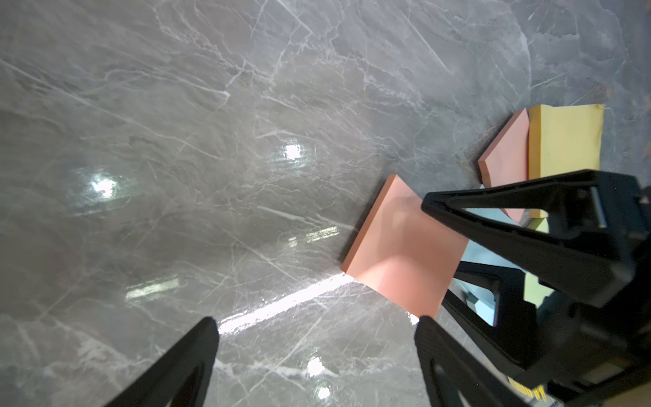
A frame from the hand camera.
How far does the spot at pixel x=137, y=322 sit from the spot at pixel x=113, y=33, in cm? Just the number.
14.5
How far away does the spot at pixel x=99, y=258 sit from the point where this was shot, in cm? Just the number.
12.0
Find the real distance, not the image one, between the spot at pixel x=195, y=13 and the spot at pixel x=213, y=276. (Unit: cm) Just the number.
14.4
